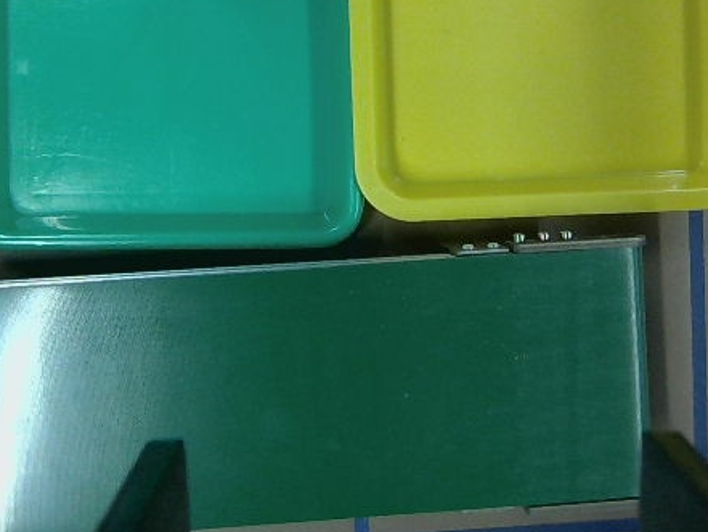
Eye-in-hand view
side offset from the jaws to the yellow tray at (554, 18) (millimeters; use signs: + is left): -124
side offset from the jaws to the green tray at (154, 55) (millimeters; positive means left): +145
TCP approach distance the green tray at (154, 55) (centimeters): 34
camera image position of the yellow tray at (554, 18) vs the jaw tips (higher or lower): higher
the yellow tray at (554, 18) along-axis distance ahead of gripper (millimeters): 358
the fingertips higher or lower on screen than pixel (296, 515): higher
